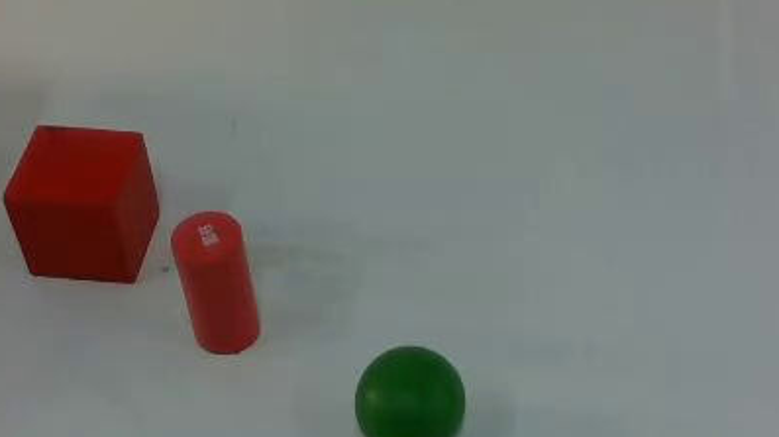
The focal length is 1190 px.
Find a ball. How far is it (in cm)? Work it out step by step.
Pixel: (409, 402)
Edge pixels: (356, 401), (466, 401)
Apparent size = 466 - 356 = 110 px
Physical size ≈ 4.2 cm
Depth = focal length * physical size / apparent size = 1190 * 4.2 / 110 = 45.4 cm
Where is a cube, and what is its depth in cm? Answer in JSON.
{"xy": [81, 200], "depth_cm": 49.9}
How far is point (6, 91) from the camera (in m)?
0.630
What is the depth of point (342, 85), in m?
0.620
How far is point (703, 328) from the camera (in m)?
0.500
